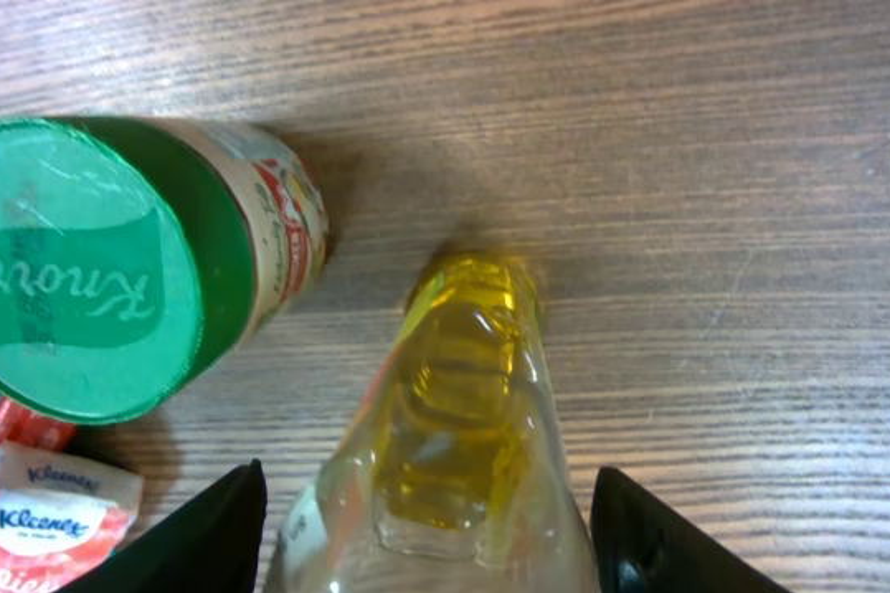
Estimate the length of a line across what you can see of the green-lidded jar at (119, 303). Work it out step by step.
Real span ≈ 6.4 cm
Edge pixels: (119, 119), (119, 420)
Span in pixels = 420 - 119 = 301 px
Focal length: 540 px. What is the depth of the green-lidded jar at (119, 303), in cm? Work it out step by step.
Distance from the camera = focal length × real span / span in pixels = 540 × 6.4 / 301 = 11.5 cm
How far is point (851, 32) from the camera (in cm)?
14.8
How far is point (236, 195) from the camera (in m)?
0.124
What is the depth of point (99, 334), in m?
0.112
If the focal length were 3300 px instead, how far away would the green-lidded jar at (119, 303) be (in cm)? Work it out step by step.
Distance from the camera = focal length × real span / span in pixels = 3300 × 6.4 / 301 = 70.2 cm
